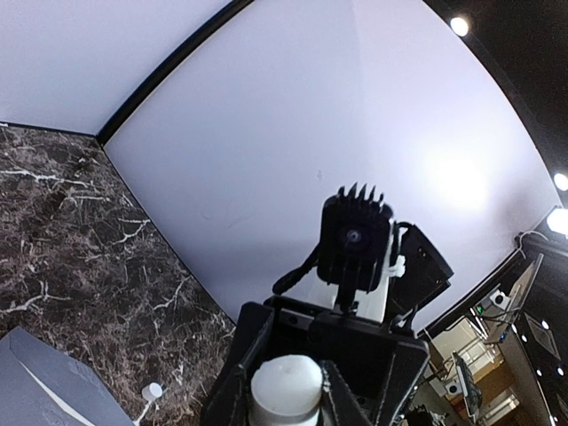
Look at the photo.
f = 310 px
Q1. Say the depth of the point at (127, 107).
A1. 30.4 inches.

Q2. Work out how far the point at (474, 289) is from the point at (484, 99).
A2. 19.8 inches.

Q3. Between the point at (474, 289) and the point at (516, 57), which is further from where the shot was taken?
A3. The point at (516, 57).

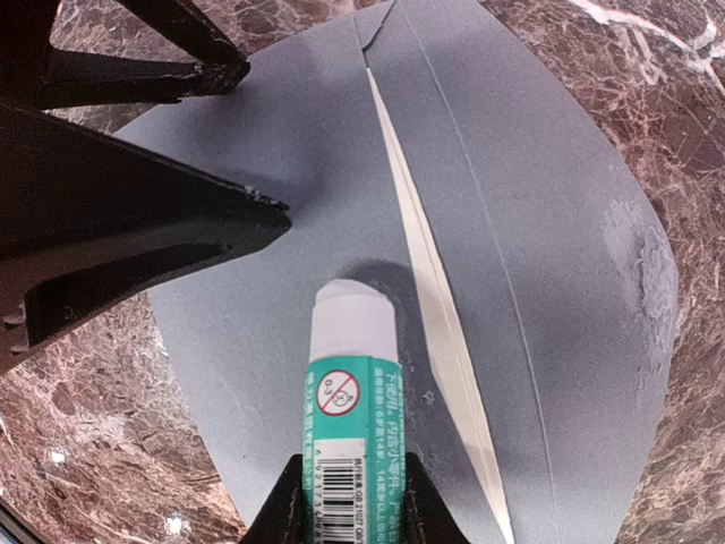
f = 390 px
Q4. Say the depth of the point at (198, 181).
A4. 2.4 inches.

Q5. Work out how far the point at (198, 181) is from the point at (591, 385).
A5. 4.7 inches.

